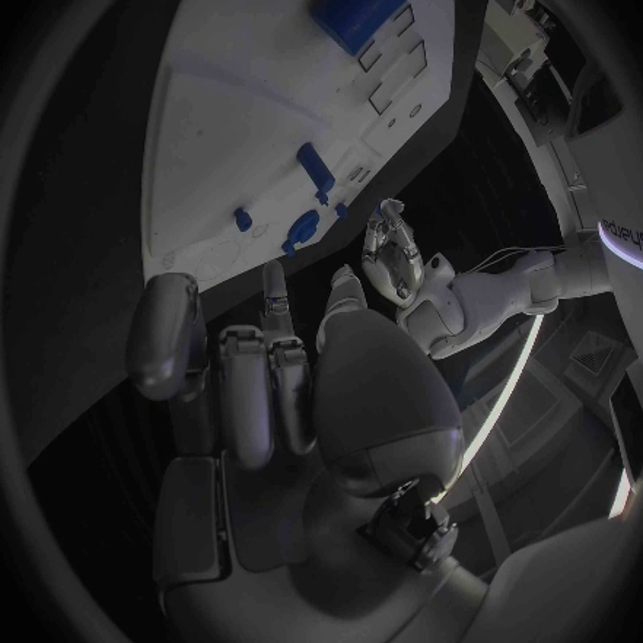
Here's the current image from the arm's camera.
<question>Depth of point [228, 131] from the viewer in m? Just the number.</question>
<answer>0.093</answer>
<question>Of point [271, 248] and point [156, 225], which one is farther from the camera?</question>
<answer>point [271, 248]</answer>
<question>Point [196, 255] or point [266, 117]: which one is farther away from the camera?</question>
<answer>point [196, 255]</answer>
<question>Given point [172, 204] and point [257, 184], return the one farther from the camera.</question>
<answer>point [257, 184]</answer>
